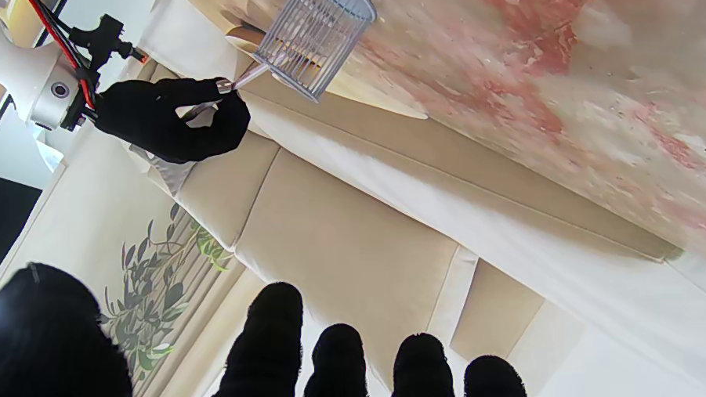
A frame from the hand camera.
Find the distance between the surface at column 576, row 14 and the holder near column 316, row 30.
Roughly 25.3 cm.
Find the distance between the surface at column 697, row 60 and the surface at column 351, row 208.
Roughly 51.7 cm.
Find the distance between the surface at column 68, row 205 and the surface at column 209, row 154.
Roughly 88.5 cm.
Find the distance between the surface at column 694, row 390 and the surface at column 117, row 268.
Roughly 101.3 cm.
